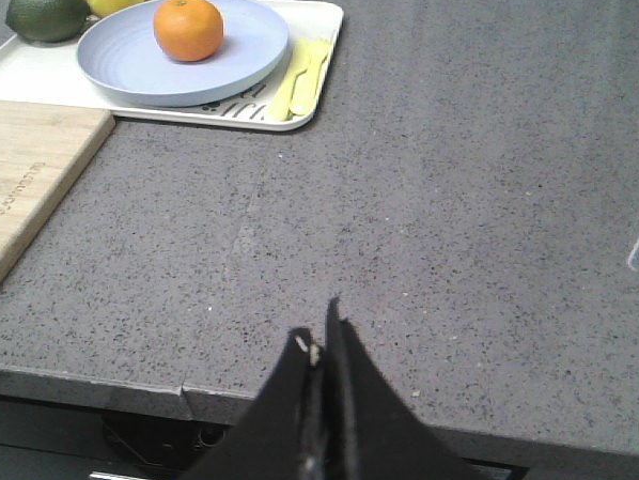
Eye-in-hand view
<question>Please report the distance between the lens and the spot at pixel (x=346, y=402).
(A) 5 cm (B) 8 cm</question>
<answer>(B) 8 cm</answer>
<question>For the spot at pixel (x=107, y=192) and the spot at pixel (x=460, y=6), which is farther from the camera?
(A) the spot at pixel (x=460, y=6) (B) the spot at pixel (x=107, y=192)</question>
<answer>(A) the spot at pixel (x=460, y=6)</answer>
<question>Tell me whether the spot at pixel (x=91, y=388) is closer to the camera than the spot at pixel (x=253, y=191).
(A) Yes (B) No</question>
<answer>(A) Yes</answer>
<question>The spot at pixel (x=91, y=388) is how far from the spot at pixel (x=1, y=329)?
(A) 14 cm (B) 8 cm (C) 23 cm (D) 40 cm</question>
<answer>(B) 8 cm</answer>
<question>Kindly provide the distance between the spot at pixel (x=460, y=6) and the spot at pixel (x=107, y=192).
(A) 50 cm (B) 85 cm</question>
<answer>(A) 50 cm</answer>
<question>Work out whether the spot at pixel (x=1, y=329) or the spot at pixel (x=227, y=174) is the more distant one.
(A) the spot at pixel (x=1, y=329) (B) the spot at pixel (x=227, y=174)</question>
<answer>(B) the spot at pixel (x=227, y=174)</answer>
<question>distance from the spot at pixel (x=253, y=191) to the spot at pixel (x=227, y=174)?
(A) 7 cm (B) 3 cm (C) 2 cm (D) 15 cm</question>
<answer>(B) 3 cm</answer>
